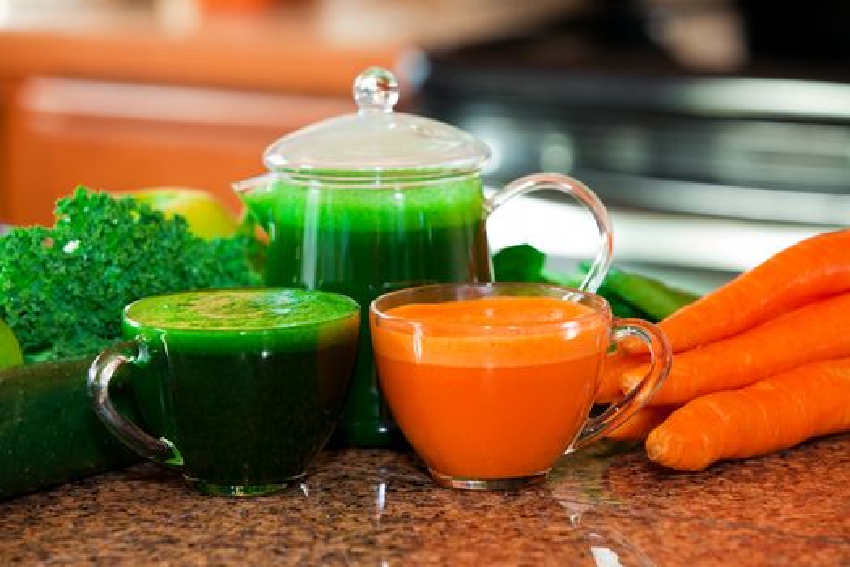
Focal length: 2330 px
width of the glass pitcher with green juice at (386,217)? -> Best guess: 0.140 m.
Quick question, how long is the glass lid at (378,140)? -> It measures roughly 0.093 m.
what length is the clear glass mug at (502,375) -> I make the clear glass mug at (502,375) about 0.115 m.
